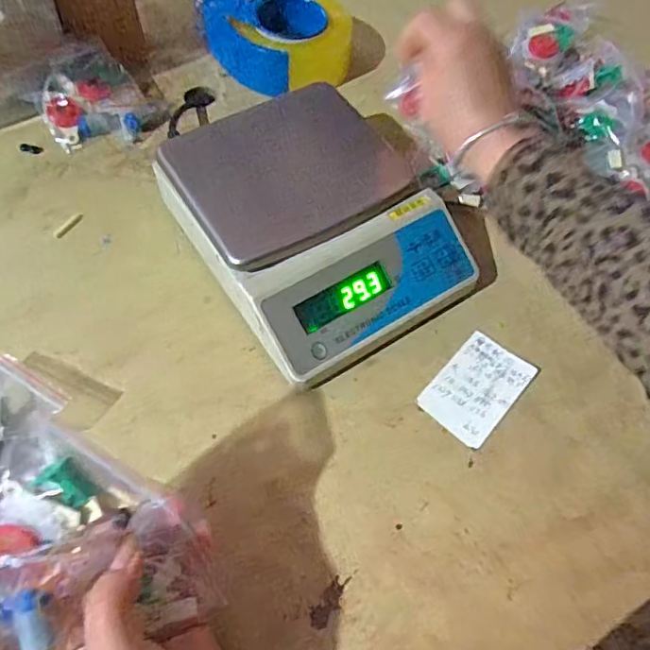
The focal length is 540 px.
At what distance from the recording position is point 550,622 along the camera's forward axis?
0.35 metres

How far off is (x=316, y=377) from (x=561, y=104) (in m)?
0.41

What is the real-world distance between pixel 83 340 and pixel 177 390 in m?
0.09

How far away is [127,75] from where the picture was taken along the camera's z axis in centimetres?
58.8

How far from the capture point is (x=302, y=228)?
1.449 feet

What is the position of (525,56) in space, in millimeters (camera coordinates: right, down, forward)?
(224, -300, 607)

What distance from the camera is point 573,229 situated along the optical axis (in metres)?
0.34

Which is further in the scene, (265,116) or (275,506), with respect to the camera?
(265,116)

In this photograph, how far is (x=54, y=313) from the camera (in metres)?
0.46

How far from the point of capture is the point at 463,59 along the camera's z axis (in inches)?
15.19

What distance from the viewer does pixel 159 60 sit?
623 millimetres

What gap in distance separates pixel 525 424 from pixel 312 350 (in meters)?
0.18

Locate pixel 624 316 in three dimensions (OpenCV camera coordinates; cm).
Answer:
(17.6, -0.5, 31.9)

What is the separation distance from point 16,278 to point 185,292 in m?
0.15

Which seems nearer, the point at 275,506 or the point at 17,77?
the point at 275,506

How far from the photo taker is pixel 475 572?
368 millimetres

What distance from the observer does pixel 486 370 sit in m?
0.45

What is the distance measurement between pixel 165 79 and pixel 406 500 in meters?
0.52

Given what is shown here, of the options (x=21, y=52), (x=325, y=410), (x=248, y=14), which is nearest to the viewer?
(x=325, y=410)

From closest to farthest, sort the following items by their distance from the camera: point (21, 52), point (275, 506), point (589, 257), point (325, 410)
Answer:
point (589, 257) → point (275, 506) → point (325, 410) → point (21, 52)

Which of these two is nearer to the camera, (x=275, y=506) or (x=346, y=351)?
(x=275, y=506)

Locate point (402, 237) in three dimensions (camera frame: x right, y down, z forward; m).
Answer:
(0.064, -0.072, 0.445)

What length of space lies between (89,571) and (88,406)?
16.4 cm
